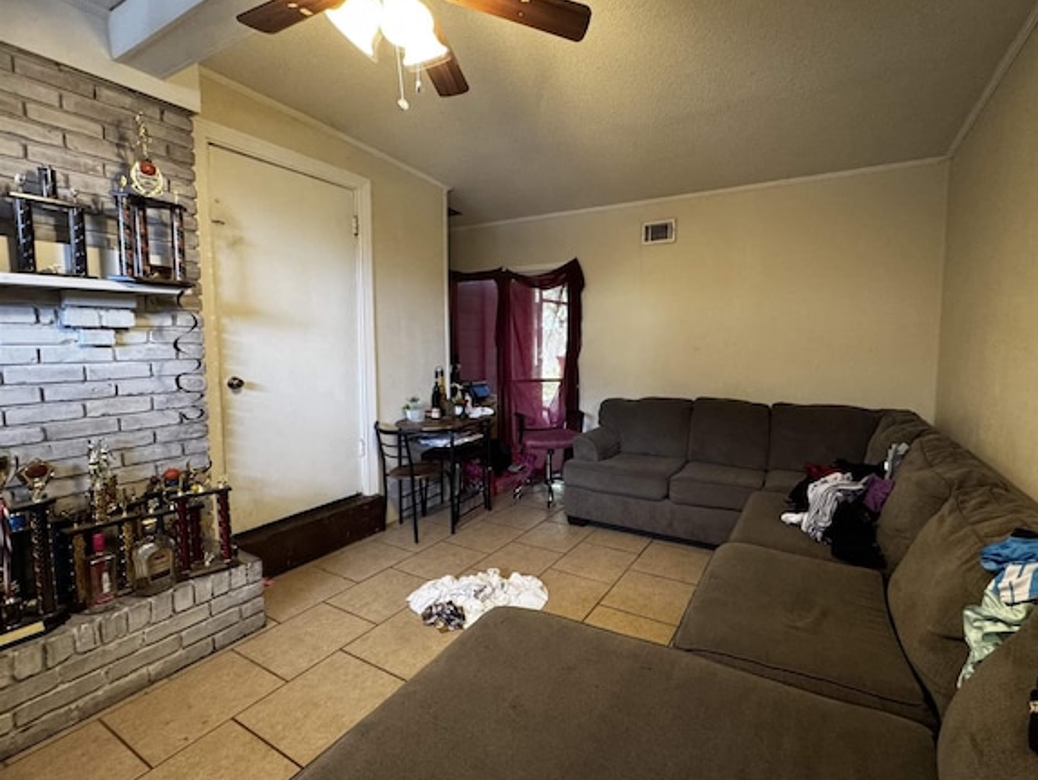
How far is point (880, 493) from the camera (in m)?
2.152
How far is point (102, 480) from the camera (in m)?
1.820
